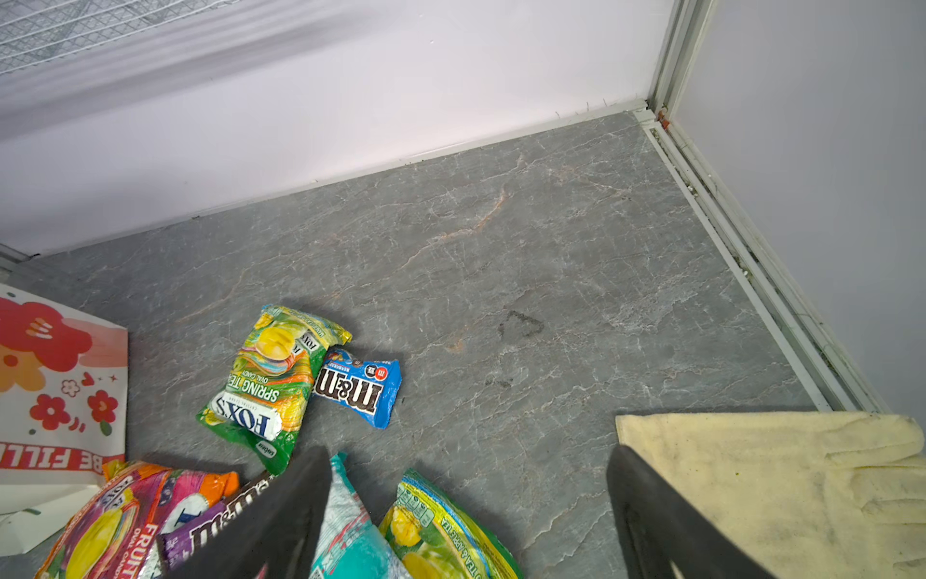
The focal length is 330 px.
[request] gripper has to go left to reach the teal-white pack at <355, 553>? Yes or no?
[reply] Yes.
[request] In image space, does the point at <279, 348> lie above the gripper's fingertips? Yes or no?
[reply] Yes.
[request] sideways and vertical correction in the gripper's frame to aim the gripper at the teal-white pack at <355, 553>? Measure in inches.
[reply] 3.3 left; 7.6 down
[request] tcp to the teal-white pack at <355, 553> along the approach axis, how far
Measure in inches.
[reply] 2.7
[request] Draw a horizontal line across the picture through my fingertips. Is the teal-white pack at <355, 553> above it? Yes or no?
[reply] No.
